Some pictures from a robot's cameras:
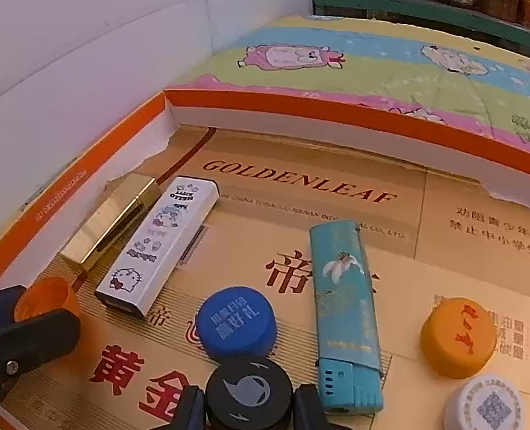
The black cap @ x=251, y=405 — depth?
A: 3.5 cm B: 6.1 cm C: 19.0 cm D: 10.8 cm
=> D
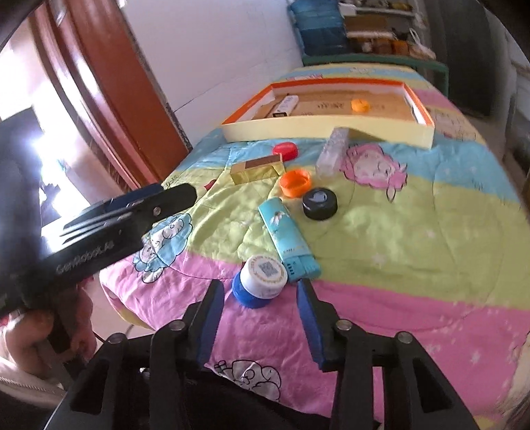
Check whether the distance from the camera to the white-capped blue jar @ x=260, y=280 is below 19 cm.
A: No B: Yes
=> B
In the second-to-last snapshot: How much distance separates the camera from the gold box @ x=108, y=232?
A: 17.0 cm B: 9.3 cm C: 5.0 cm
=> A
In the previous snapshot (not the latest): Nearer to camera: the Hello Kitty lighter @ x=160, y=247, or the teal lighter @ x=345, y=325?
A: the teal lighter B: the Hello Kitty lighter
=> A
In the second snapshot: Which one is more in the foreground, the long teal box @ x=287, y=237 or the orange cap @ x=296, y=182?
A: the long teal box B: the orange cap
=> A
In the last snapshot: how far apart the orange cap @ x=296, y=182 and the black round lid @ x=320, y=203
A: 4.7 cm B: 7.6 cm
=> A
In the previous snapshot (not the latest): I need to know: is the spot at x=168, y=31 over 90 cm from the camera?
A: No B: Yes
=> A
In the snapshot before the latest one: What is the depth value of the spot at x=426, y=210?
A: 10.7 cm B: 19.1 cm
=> B
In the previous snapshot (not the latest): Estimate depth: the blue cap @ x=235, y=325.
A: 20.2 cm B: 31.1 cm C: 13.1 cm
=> C
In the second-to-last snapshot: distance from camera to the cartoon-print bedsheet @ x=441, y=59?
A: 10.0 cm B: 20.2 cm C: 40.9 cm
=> C
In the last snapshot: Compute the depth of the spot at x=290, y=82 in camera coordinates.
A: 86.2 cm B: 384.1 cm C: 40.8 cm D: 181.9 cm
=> C
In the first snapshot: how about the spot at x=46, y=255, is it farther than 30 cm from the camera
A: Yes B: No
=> B
